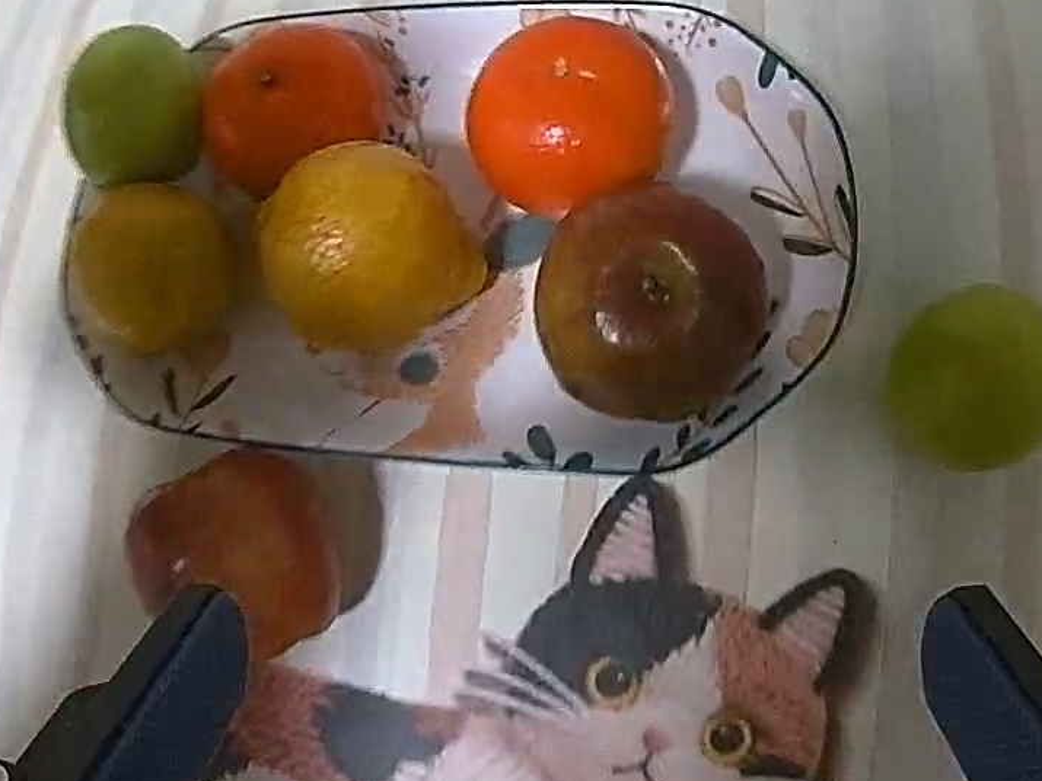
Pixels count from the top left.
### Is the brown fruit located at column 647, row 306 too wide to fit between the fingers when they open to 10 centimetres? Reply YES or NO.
NO.

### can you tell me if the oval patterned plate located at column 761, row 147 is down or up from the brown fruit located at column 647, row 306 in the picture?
up

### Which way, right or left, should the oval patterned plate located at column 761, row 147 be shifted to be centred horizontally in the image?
left

